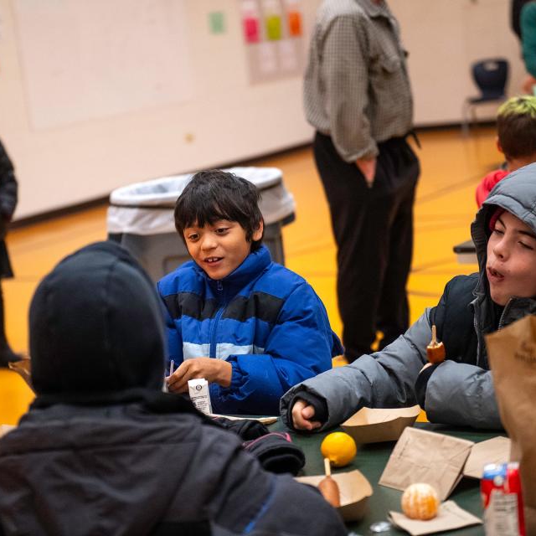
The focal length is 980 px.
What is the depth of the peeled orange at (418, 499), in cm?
166.0
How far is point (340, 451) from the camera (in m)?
1.938
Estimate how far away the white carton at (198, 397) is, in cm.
234.8
